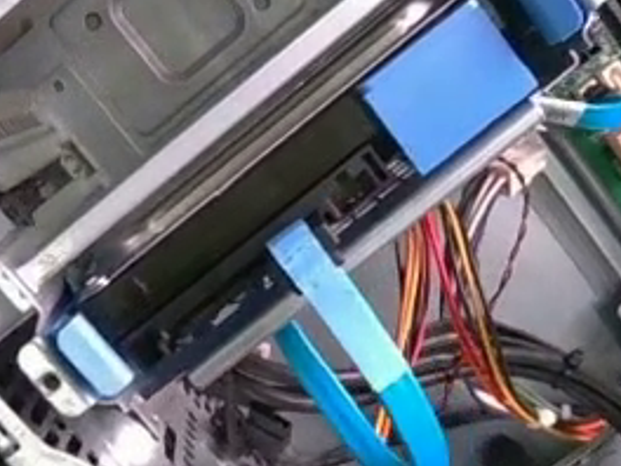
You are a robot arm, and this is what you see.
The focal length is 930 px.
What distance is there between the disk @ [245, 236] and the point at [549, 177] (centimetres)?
18.1
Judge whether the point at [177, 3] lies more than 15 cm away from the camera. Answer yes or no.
Yes
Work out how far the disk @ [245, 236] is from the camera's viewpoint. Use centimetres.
17.8
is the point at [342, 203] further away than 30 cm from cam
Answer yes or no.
No
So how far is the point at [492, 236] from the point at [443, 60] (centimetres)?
17.2
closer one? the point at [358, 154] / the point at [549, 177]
point at [358, 154]
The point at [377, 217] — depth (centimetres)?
18.3
